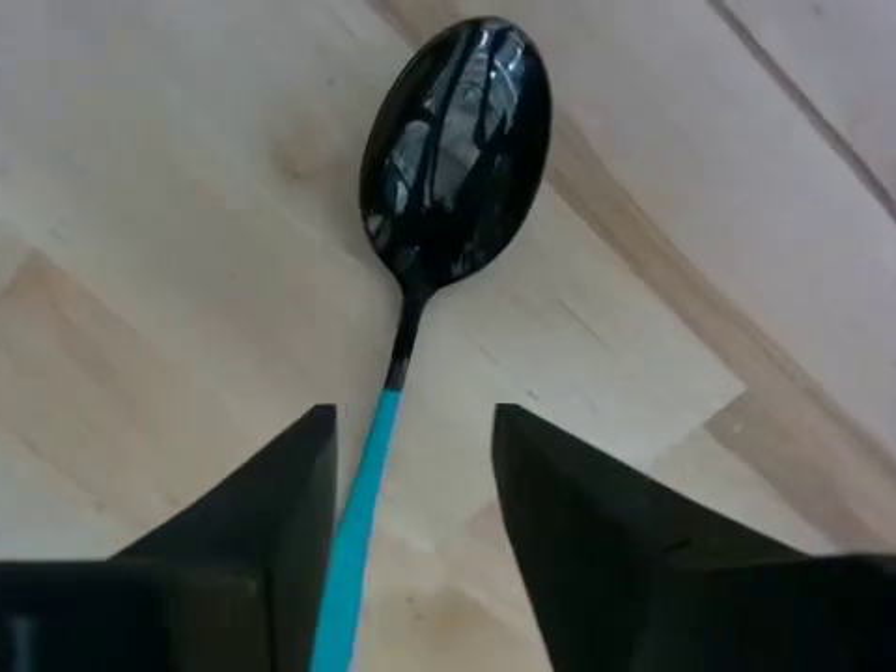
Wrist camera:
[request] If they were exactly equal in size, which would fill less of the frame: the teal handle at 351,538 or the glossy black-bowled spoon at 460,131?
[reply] the teal handle
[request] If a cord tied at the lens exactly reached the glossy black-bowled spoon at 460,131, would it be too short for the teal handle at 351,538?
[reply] yes
